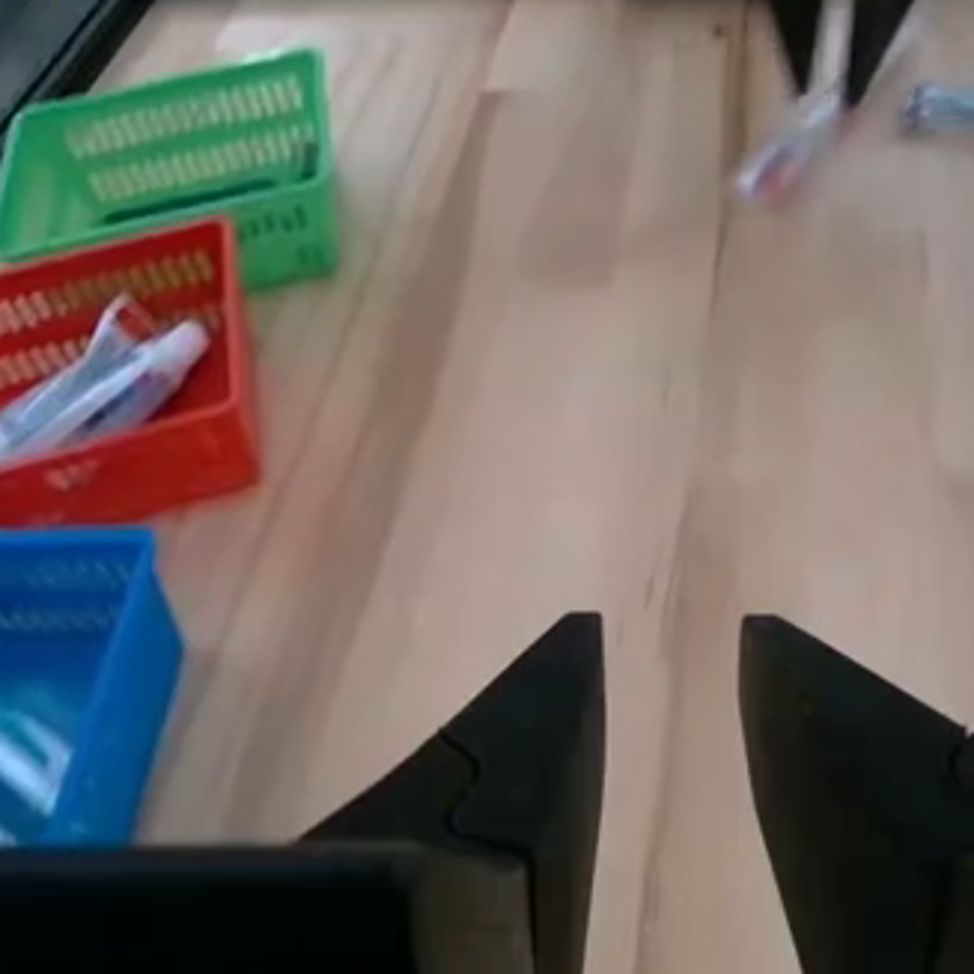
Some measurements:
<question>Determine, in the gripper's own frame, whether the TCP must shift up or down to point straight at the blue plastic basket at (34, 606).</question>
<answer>Down.</answer>
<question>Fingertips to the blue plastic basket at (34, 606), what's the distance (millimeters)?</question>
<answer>309 millimeters.</answer>
